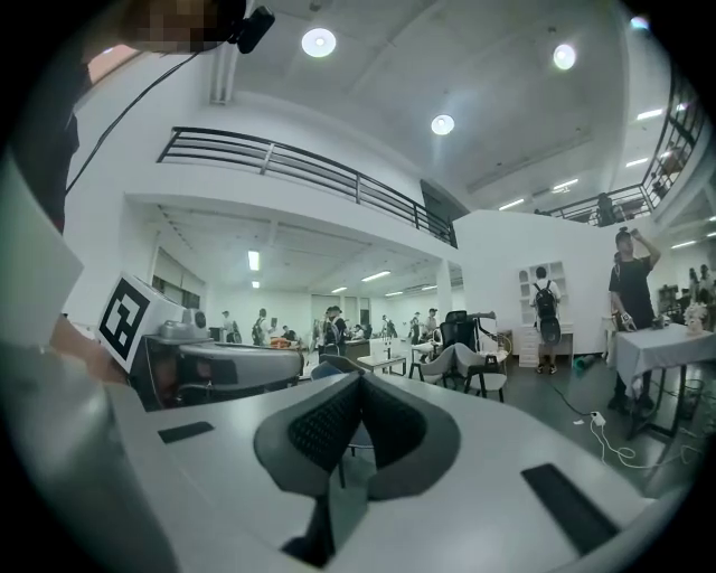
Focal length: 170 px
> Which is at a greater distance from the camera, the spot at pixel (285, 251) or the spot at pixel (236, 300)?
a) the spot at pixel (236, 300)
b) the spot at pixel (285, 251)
a) the spot at pixel (236, 300)
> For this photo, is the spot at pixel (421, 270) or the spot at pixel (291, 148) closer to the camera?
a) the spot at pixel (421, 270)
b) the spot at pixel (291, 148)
b) the spot at pixel (291, 148)
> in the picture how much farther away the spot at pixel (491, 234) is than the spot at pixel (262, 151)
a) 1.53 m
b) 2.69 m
a) 1.53 m
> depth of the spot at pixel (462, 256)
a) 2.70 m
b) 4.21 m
b) 4.21 m
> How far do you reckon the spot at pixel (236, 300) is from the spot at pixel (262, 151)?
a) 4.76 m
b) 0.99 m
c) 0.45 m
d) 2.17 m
a) 4.76 m
